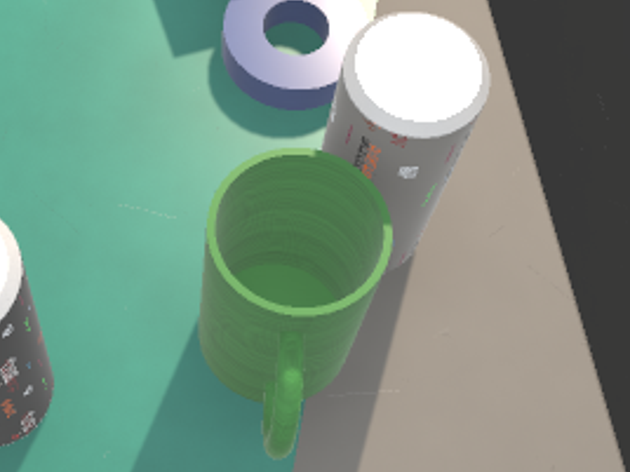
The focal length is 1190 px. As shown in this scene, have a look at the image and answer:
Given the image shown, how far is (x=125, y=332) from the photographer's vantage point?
51.7 centimetres

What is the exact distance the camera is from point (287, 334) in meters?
0.43

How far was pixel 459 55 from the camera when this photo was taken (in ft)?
1.43

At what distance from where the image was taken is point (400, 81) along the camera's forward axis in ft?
1.40

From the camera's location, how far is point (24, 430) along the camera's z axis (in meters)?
0.48

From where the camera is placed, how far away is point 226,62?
1.881 feet

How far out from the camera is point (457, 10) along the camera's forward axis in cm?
60.9

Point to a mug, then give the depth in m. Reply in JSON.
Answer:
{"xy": [292, 259], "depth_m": 0.527}
